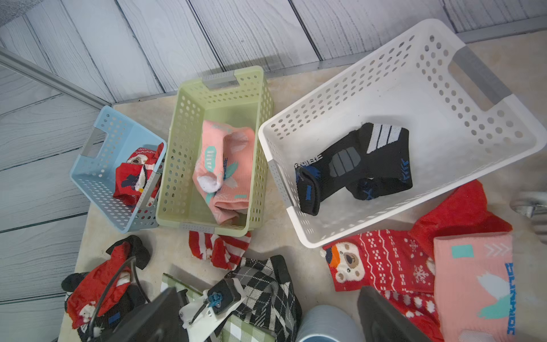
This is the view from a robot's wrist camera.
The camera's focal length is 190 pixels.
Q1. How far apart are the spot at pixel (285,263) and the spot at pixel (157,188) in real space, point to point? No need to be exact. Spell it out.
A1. thirty-one centimetres

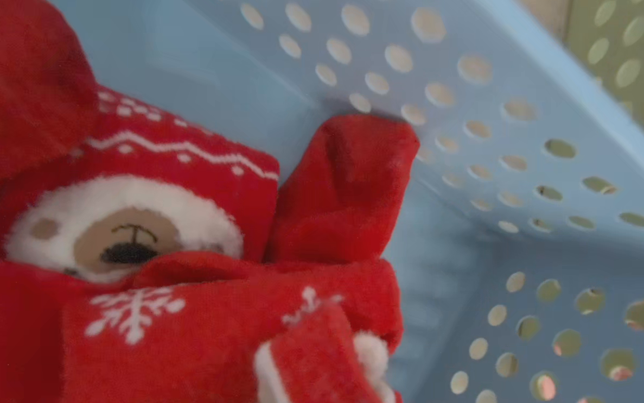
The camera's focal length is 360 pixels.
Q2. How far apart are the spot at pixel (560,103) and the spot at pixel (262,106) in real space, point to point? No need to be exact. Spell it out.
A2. ten centimetres

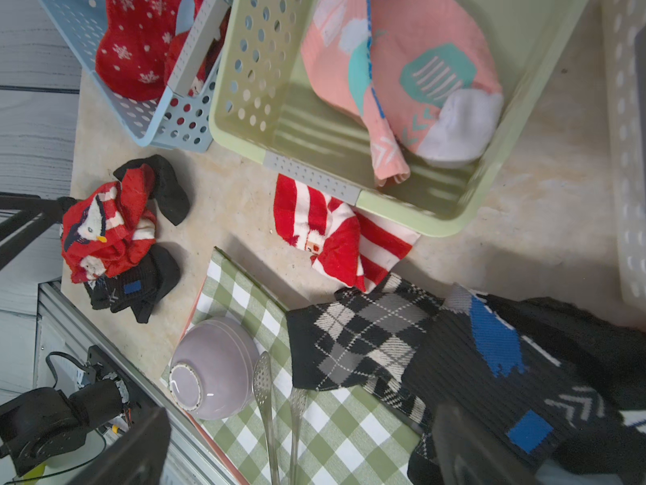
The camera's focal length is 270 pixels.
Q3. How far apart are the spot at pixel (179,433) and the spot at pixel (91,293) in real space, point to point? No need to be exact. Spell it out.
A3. twenty-six centimetres

